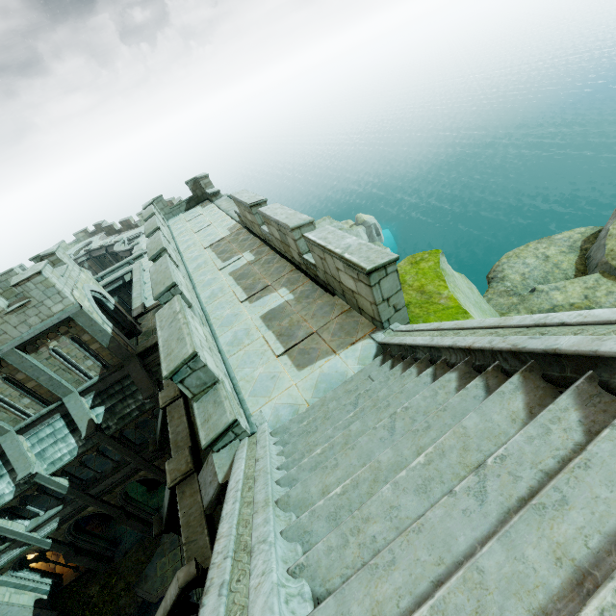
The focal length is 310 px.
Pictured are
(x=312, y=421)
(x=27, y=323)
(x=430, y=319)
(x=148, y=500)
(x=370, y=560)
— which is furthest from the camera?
(x=148, y=500)

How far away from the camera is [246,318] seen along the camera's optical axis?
742 cm

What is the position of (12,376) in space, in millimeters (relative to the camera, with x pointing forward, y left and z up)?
(14102, 13507, -3151)

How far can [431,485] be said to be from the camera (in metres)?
1.98

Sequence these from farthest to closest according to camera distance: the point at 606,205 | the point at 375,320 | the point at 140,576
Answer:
the point at 606,205 → the point at 140,576 → the point at 375,320

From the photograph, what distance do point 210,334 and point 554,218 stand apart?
60464mm

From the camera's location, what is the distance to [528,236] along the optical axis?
159 feet

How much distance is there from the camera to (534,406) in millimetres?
2100

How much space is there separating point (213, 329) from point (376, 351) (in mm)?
4168

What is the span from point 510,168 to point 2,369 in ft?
294

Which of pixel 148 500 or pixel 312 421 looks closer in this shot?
pixel 312 421

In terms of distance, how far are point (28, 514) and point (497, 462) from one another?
2650cm

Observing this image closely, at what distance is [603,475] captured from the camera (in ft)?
4.54

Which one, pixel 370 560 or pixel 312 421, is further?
pixel 312 421

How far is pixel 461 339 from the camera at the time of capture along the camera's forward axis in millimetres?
3254

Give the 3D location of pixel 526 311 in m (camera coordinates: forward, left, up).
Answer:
(9.74, -6.93, -0.11)

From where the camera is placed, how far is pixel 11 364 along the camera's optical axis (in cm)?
1362

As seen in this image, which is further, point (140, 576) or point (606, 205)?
point (606, 205)

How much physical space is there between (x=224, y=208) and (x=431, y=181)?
241 feet

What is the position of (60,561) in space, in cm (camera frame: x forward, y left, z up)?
(2031, 1635, -1673)

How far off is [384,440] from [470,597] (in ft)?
4.88

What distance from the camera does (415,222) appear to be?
57562 mm

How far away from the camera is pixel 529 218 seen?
4878cm
